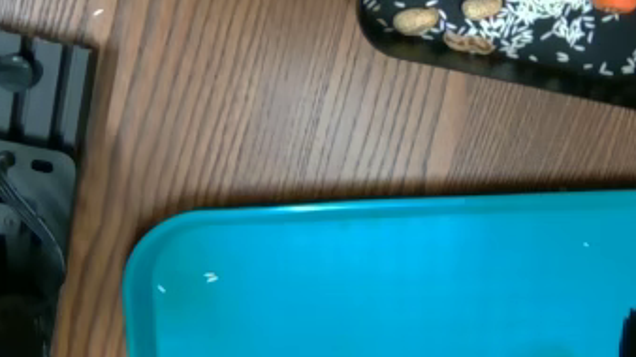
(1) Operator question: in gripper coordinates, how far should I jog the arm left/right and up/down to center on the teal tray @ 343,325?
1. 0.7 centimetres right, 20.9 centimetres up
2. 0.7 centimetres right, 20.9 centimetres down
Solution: 2
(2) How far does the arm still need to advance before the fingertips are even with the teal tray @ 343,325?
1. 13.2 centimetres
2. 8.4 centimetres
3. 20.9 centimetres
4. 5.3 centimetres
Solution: 3
